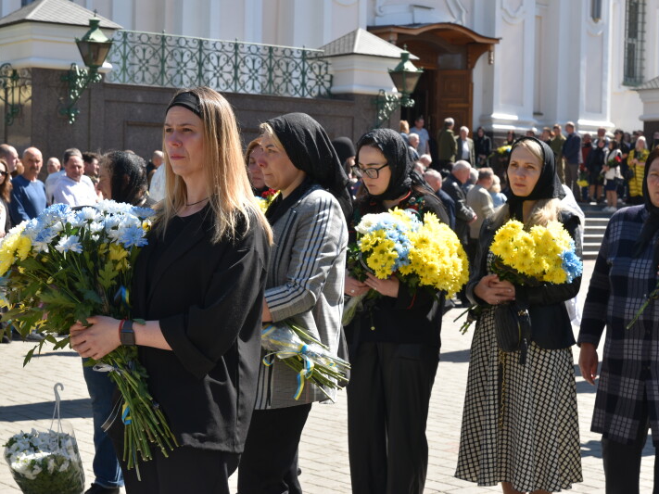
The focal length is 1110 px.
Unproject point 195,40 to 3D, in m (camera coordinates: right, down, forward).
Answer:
(-2.27, -3.50, 18.72)

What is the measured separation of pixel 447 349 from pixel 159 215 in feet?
27.1

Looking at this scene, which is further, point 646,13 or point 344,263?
point 646,13

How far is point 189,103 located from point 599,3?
94.5ft

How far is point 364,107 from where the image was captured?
18.8 m

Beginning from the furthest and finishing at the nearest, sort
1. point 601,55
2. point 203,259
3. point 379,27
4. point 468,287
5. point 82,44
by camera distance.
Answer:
point 601,55 → point 379,27 → point 82,44 → point 468,287 → point 203,259

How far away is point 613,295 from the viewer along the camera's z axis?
5227 mm

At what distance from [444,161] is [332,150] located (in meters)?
18.0

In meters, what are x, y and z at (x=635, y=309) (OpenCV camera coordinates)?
(1.41, 0.29, 5.09)

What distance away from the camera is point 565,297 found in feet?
17.3

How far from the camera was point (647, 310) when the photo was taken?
5.07m

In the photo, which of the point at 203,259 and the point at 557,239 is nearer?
the point at 203,259

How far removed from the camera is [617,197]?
1057 inches

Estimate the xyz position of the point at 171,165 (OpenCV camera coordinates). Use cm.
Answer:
(-52, -27, 361)

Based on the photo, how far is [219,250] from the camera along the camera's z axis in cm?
342

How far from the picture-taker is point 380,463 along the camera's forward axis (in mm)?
5287

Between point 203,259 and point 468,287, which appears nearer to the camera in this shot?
point 203,259

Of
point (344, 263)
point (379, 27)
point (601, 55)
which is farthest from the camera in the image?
point (601, 55)

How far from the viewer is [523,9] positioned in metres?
29.0

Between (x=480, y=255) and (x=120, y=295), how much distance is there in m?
2.48

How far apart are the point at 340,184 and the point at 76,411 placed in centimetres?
435

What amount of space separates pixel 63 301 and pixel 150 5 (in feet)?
67.4

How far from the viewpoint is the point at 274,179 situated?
453 cm
